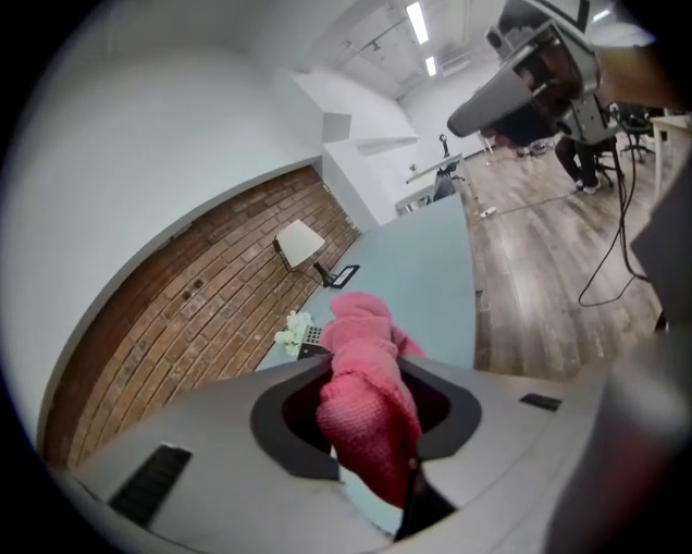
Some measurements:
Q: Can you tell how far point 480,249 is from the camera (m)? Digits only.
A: 1.225
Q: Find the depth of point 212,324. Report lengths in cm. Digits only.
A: 57.7
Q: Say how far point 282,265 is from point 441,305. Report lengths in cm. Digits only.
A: 76.0
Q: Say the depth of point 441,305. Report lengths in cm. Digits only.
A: 33.6
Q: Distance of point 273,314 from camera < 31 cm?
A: Nope.
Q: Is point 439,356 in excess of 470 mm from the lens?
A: Nope.
